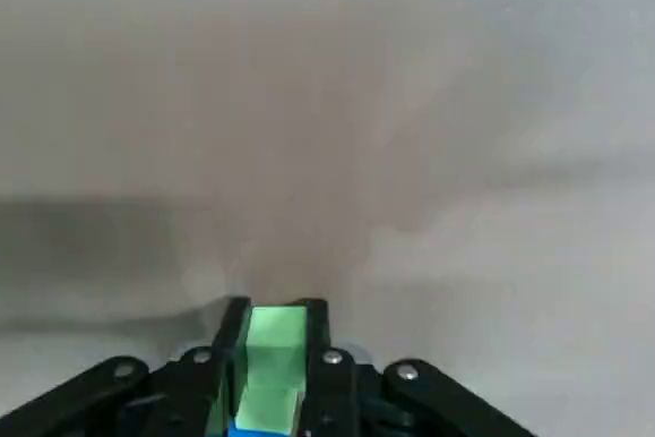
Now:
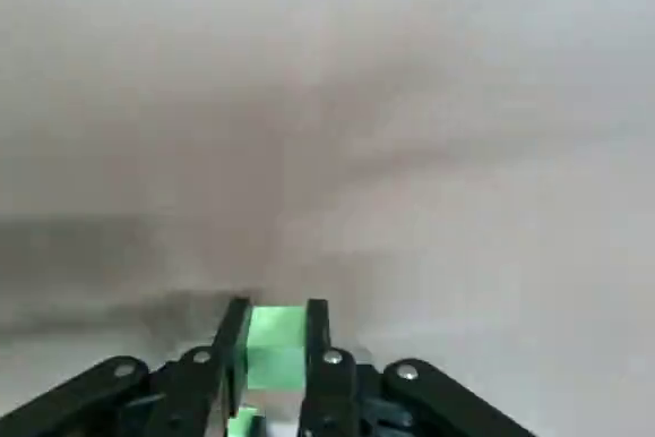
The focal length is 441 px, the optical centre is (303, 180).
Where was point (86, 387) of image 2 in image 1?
on the gripper
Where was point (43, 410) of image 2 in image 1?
on the gripper
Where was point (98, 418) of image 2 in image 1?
on the gripper
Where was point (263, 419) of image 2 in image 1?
hidden
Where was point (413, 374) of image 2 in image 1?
on the gripper
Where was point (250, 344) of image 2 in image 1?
moved
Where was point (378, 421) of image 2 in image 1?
on the gripper
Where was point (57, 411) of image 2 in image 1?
on the gripper
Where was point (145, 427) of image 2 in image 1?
on the gripper
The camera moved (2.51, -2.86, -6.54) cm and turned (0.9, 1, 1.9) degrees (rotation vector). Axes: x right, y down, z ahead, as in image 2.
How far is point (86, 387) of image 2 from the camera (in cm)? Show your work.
In image 1: it moves with the camera, so can't triangulate
Depth ≈ 9.6 cm
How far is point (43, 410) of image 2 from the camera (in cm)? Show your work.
In image 1: it moves with the camera, so can't triangulate
Depth ≈ 8.9 cm
